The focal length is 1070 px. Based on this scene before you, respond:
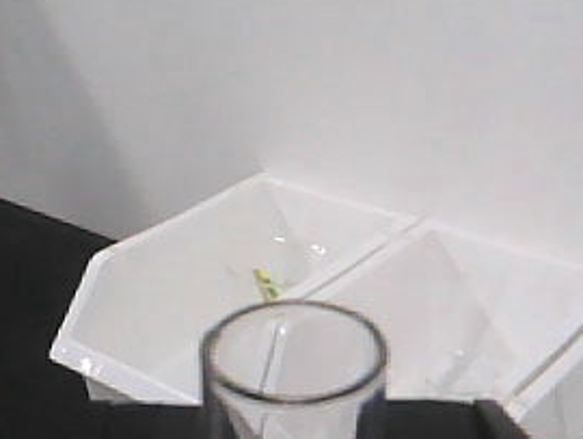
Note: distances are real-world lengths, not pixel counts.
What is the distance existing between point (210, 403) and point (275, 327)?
1.2 cm

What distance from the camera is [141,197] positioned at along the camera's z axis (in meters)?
0.985

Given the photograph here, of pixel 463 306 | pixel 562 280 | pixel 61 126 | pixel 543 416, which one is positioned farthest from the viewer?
pixel 61 126

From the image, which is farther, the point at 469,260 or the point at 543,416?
the point at 469,260

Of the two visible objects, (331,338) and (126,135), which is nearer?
(331,338)

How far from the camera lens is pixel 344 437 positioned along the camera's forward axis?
107 mm

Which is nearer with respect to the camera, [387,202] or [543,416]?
[543,416]

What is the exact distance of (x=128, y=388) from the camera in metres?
0.691

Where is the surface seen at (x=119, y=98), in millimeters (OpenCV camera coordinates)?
(-155, -109, 955)

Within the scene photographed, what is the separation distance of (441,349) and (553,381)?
0.193 metres

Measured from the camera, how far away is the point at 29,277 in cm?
95.8

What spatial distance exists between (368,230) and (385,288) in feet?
0.267

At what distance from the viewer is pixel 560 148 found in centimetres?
70.3

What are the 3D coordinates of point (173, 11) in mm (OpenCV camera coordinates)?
(-98, -171, 877)

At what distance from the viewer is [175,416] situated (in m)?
0.114

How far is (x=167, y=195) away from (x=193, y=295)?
0.166m

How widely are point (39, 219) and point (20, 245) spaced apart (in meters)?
0.055

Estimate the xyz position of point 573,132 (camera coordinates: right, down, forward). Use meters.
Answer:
(0.183, -0.056, 0.693)

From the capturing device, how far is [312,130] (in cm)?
82.9

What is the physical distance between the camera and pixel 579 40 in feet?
2.193

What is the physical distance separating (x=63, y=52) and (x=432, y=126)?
15.47 inches

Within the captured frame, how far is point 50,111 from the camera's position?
1022 millimetres

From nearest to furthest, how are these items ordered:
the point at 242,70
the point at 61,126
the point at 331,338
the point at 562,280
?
the point at 331,338, the point at 562,280, the point at 242,70, the point at 61,126
